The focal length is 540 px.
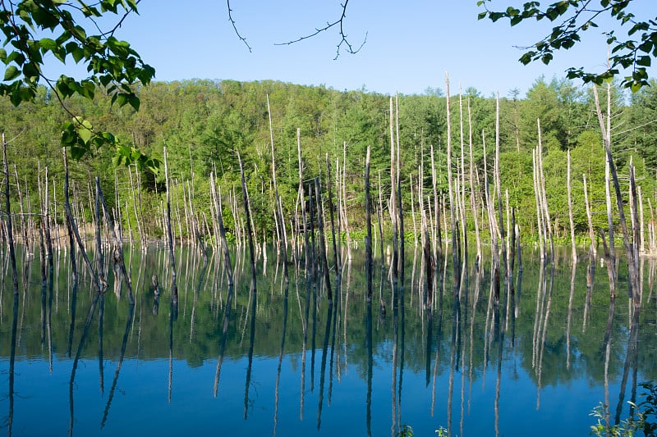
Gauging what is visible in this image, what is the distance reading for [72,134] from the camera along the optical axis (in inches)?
115

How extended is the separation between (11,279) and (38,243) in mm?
16896

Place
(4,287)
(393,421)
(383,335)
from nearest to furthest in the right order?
(393,421) → (383,335) → (4,287)

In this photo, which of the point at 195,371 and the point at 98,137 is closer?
the point at 98,137

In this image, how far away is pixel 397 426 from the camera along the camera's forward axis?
748 centimetres

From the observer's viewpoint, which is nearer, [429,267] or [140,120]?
[429,267]

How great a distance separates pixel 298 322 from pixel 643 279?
531 inches

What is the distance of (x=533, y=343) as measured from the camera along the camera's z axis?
37.2 feet

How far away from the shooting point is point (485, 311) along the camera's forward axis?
14539 mm

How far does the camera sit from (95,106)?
6131 cm

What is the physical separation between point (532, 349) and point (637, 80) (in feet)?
27.0

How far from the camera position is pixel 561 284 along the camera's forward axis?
18688 millimetres

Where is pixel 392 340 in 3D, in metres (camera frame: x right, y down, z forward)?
(1.41, 2.68, 11.84)

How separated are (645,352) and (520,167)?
26106 millimetres

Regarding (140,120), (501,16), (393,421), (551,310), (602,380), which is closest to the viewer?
(501,16)

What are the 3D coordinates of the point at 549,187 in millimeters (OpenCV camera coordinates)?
(12708, -1799, 31156)

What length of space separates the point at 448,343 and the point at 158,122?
2187 inches

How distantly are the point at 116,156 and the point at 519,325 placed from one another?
11.7 m

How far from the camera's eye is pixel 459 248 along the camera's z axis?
14.1 m

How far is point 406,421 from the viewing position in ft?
25.2

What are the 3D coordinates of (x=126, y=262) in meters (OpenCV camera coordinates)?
(-10.04, 2.21, 26.92)

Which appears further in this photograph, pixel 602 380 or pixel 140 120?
pixel 140 120

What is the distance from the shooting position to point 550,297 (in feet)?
53.0
